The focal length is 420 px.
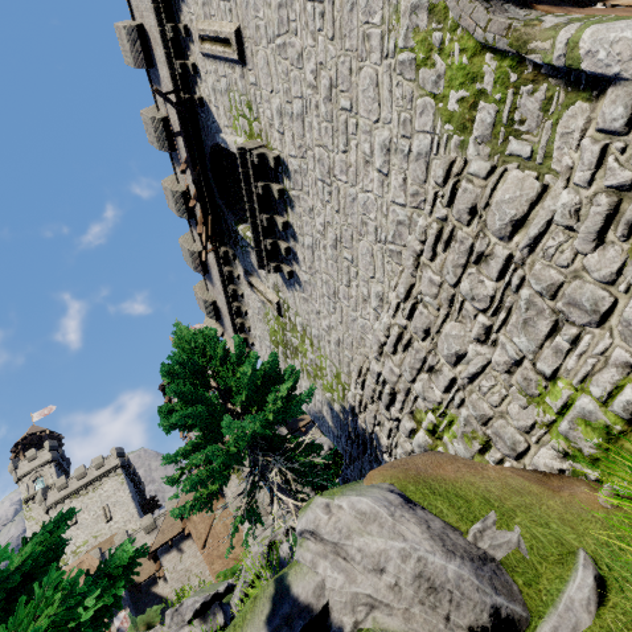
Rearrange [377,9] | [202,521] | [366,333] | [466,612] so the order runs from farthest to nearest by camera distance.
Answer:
1. [202,521]
2. [366,333]
3. [377,9]
4. [466,612]

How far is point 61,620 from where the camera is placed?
6.58ft

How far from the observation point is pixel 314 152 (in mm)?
9274

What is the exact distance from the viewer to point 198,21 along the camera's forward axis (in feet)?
34.7

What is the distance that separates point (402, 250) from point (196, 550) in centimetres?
3278

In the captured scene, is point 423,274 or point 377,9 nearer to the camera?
point 377,9

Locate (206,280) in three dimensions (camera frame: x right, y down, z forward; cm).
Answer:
(-552, -183, 2082)

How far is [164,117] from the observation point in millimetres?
14792

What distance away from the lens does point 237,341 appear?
1312cm

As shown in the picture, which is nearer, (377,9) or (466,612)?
(466,612)

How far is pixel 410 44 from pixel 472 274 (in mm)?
3610

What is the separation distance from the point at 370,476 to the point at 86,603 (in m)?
5.05

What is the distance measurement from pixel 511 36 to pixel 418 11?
5.08ft

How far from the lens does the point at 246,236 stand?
14330 mm

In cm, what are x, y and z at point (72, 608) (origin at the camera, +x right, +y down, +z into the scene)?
(-116, 137, 206)

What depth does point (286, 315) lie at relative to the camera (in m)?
15.2

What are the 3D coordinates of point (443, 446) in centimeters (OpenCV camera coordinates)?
(249, 253, 886)

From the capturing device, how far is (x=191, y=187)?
53.4ft

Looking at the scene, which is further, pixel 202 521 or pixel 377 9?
pixel 202 521

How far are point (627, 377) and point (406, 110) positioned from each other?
15.7 ft

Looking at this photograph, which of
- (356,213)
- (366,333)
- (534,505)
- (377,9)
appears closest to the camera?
(534,505)

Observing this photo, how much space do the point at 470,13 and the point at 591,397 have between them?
16.4 feet

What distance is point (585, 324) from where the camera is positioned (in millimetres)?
5377
